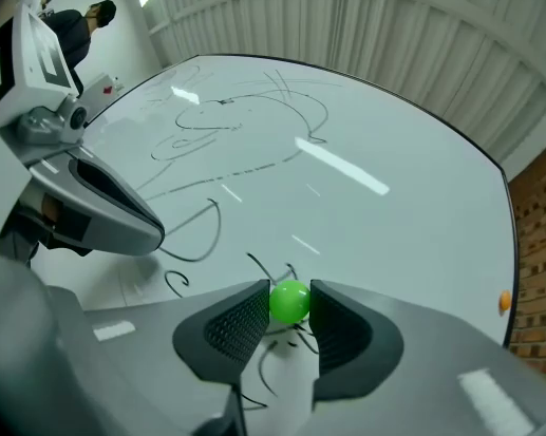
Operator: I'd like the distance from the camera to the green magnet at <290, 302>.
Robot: approx. 111 mm
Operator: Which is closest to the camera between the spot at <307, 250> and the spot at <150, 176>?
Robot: the spot at <307, 250>
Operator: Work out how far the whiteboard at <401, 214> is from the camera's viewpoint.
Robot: approx. 137 mm
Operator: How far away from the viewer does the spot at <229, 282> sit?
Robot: approx. 132 mm
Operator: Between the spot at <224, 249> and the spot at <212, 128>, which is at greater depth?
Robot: the spot at <212, 128>
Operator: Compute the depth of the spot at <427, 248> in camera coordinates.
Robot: approx. 120 mm
